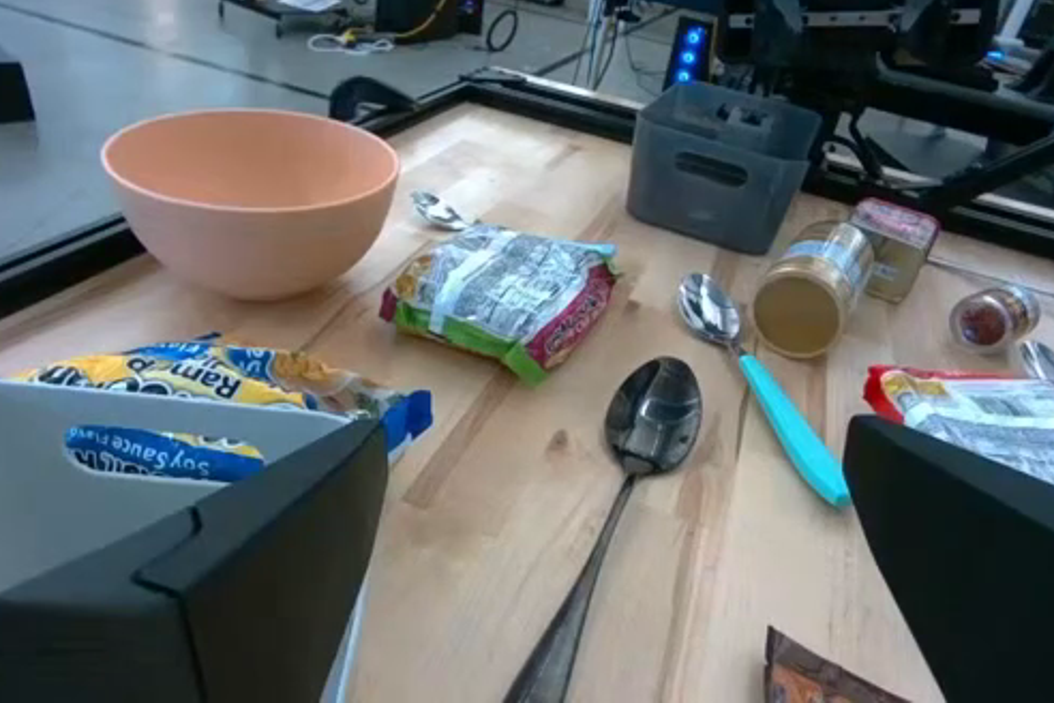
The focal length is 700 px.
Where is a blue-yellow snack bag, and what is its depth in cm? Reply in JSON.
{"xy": [211, 369], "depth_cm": 24.5}
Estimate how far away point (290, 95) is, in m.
3.42
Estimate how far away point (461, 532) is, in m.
0.28
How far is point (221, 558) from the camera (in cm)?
6.5
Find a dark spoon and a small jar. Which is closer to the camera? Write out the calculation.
Dark spoon: at (652, 421), depth ≈ 33.5 cm
Small jar: at (995, 316), depth ≈ 47.1 cm
Depths: 33.5 < 47.1
Answer: dark spoon
